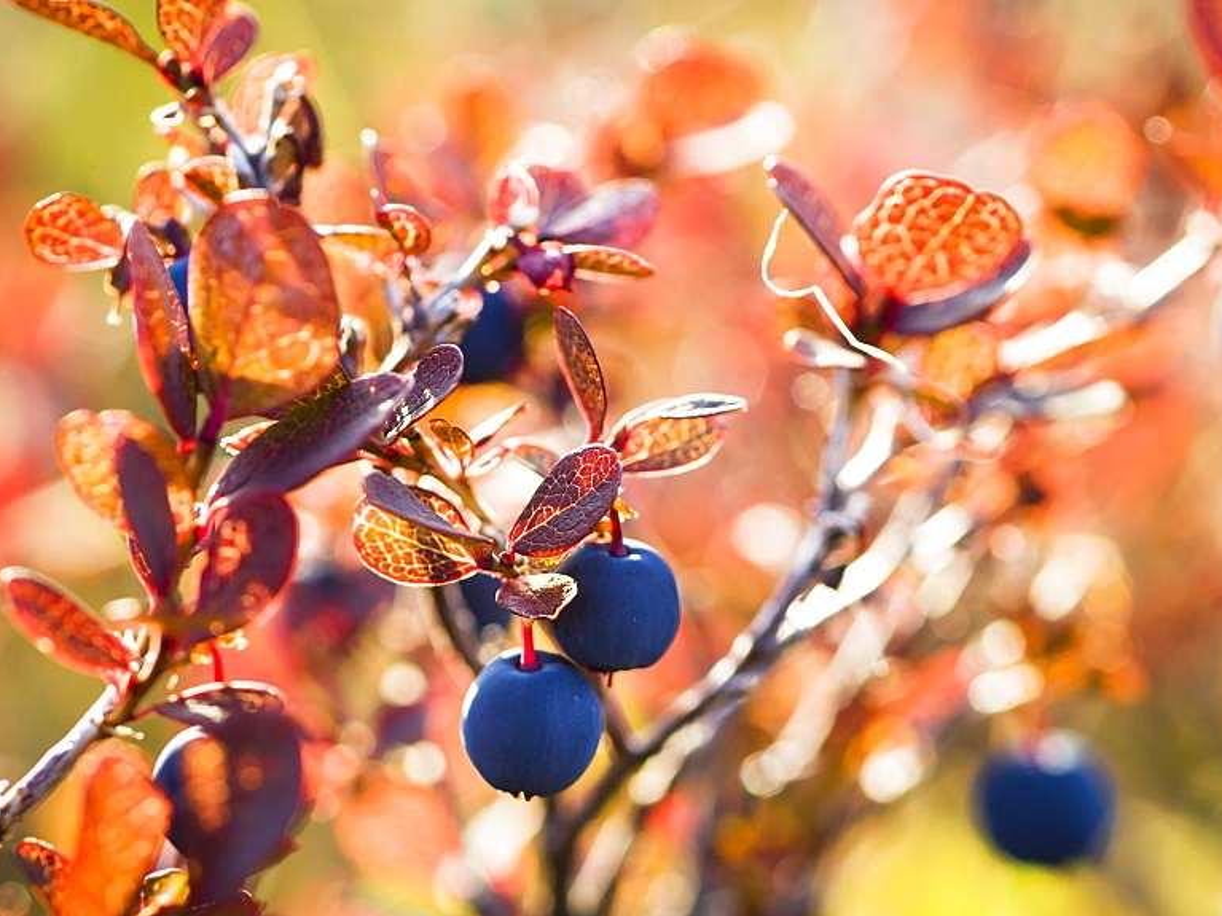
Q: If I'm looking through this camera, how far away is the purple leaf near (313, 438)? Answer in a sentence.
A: The depth of the purple leaf near (313, 438) is 10.8 centimeters.
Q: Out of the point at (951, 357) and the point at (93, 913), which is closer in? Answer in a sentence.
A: Of the point at (951, 357) and the point at (93, 913), the lower depth value goes to the point at (93, 913).
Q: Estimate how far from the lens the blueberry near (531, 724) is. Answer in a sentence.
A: The blueberry near (531, 724) is at a depth of 12.1 centimeters.
